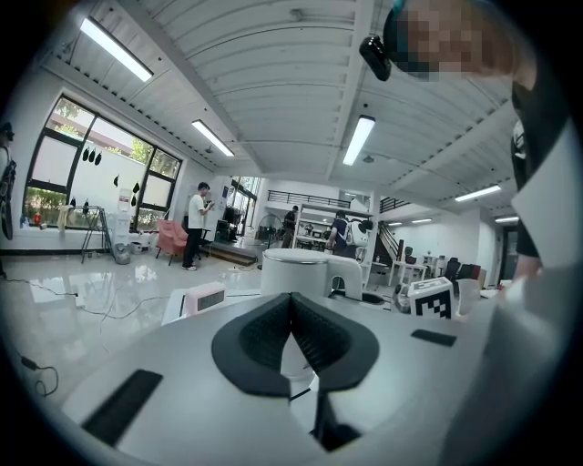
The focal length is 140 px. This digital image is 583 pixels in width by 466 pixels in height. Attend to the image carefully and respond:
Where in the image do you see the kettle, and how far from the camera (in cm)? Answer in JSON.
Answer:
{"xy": [296, 270], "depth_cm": 21.7}

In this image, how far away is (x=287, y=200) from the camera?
16.229ft

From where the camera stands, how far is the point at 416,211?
3596 mm

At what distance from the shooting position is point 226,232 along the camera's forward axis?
4.716 metres

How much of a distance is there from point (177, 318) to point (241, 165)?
442.9cm

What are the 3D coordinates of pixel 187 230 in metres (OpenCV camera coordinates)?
(-2.504, 0.050, 2.931)

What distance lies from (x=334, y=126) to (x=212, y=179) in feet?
13.268

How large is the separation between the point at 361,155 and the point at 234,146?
113.47 inches

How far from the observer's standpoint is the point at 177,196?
3.048 meters

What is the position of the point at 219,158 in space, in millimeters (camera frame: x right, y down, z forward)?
(-2105, -2108, 3616)

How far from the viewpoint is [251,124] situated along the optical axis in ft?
6.837

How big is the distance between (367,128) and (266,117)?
1574 mm

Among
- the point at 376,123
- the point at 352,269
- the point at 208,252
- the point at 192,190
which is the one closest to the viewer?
the point at 352,269

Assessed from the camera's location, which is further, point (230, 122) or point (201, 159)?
point (201, 159)

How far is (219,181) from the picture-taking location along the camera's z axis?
177.12 inches

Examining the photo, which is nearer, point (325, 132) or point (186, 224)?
point (325, 132)

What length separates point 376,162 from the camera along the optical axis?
2.511 metres

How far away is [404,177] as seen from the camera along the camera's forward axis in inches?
103.79
